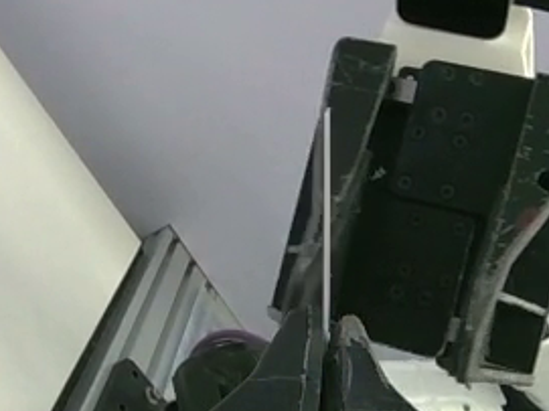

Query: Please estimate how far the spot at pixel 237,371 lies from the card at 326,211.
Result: 26.6 cm
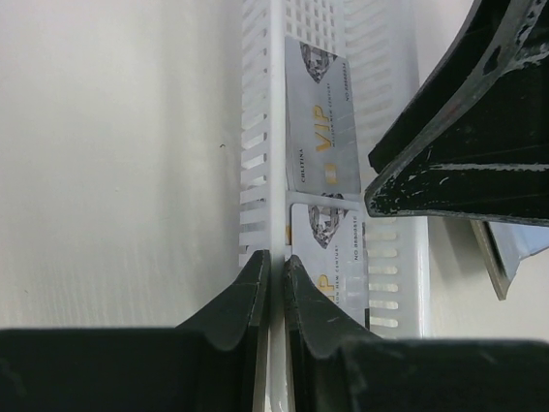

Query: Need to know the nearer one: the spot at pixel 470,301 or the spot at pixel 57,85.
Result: The spot at pixel 57,85
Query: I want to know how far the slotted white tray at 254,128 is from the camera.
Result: 17.2 cm
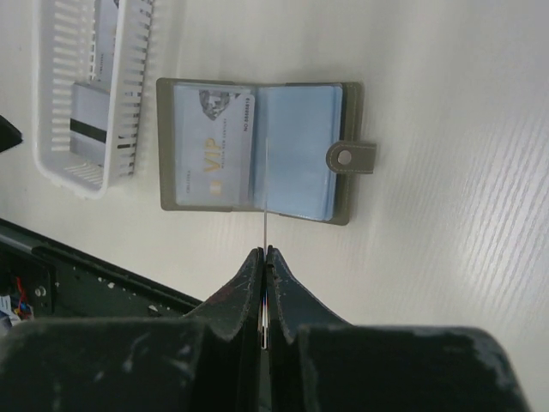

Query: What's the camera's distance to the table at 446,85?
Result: 21.3 cm
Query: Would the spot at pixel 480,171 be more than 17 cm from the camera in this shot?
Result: Yes
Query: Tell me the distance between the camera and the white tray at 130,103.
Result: 30.5 cm
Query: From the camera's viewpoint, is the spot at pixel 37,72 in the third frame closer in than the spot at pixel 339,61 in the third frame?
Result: No
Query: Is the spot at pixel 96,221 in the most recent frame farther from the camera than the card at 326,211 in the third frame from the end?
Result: Yes
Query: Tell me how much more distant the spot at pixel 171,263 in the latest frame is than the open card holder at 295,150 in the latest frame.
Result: 9.4 cm
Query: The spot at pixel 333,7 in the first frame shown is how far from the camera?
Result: 70.2 cm
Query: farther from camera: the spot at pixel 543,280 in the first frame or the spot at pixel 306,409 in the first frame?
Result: The spot at pixel 543,280 in the first frame
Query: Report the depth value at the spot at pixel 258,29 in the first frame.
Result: 71.4 cm
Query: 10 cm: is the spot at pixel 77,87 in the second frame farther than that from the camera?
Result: Yes
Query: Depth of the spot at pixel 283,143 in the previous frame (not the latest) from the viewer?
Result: 15.7 cm
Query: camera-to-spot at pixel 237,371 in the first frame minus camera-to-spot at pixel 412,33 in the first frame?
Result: 18.9 cm
